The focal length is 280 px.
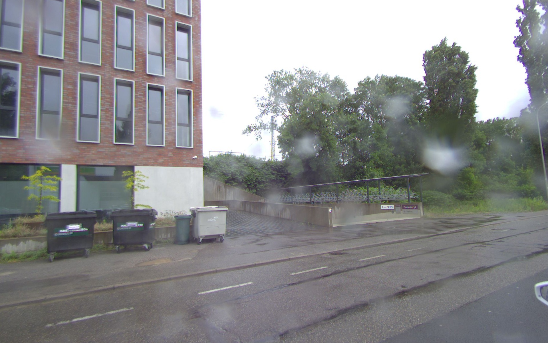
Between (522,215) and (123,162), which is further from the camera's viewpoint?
(522,215)

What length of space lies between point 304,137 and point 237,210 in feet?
50.1

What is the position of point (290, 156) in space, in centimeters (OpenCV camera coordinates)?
(185, -213, 3672)

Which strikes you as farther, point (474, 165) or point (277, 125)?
point (474, 165)

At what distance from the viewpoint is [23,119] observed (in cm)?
1117

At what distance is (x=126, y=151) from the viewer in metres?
12.9

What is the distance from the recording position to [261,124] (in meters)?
47.0

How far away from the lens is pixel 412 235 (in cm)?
1045

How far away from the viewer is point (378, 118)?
5502cm

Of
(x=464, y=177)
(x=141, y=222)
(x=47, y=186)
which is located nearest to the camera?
(x=141, y=222)

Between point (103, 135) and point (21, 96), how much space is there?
307cm

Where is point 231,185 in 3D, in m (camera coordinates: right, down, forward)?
(-5.82, 1.53, 36.54)

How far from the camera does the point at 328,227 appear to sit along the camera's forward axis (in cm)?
1539

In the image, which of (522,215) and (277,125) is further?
(277,125)

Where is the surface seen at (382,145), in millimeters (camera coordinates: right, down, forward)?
(16428, -4231, 43539)

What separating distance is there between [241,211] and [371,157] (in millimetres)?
26034

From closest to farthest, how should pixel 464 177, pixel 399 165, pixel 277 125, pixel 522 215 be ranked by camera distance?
pixel 522 215, pixel 399 165, pixel 277 125, pixel 464 177

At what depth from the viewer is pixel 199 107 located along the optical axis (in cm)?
1469

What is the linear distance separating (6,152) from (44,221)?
17.5 feet

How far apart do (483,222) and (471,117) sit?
140ft

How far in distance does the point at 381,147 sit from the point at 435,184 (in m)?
12.0

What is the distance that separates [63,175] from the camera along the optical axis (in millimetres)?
11668

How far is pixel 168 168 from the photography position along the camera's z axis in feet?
45.0
